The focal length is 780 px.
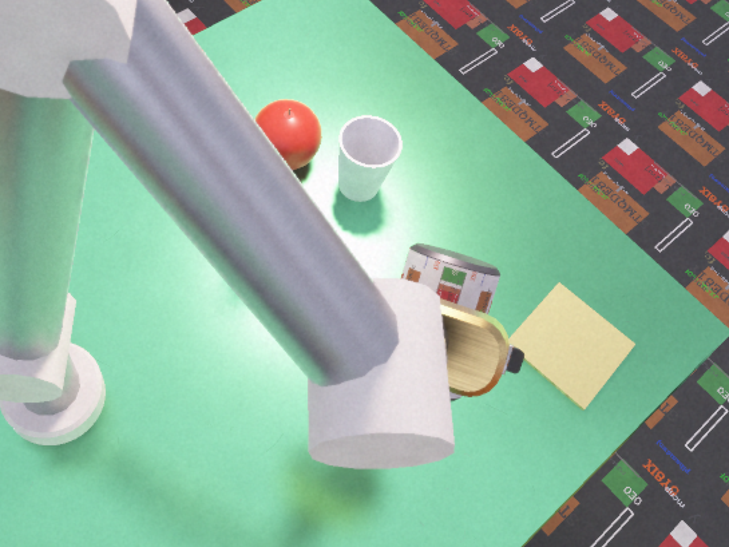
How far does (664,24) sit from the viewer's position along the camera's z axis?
8.343 ft

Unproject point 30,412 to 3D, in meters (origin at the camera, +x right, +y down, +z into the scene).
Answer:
(-0.314, 0.131, 0.723)

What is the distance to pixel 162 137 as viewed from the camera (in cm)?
30.3

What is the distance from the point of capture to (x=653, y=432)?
1.899 metres

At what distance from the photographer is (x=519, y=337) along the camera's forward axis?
2.875ft

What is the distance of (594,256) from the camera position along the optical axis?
946 mm

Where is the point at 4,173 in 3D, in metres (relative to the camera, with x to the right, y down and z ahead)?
(-0.177, -0.049, 0.372)

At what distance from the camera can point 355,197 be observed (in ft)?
3.011

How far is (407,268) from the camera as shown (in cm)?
61.7

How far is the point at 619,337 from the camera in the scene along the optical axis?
0.897 m

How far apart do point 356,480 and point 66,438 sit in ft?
0.926

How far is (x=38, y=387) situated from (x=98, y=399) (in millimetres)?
130

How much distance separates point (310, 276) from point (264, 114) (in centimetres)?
56.8

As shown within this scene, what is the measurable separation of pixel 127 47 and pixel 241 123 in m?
0.059

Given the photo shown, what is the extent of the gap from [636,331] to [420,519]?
33.4 cm

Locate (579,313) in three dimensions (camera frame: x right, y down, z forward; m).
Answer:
(0.241, 0.044, 0.902)

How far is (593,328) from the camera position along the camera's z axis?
89.7 centimetres
